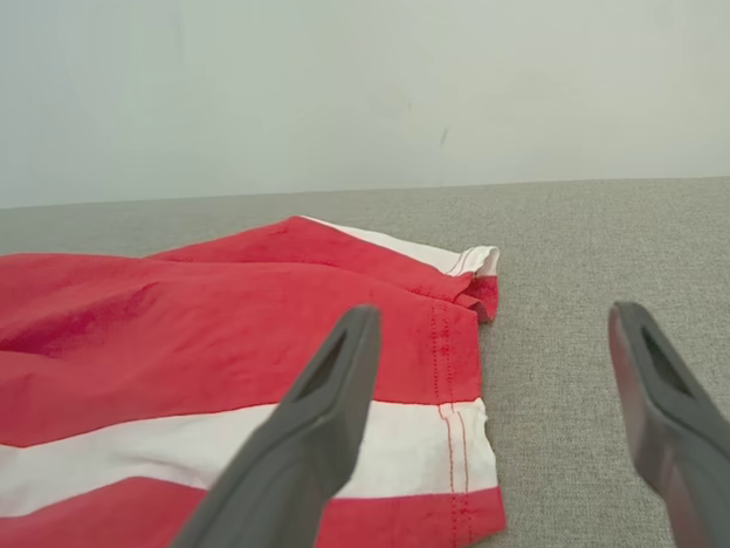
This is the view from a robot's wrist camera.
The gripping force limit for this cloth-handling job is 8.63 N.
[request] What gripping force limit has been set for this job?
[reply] The gripping force limit is set to 8.63 N.
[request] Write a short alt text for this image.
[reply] Striped cloth lying rumpled on a grey surface, seen from behind a pair of gripper fingers.
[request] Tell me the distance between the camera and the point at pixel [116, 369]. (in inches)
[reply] ~10.4 in
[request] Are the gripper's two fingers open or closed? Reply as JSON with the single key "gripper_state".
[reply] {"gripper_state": "open"}
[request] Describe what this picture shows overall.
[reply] A piece of red and white fabric with visible stitching lies loosely on a grey, textured surface, mostly on the left side. Two dark grey gripper fingers reach in from the bottom of the view. A plain pale wall or panel fills the background.
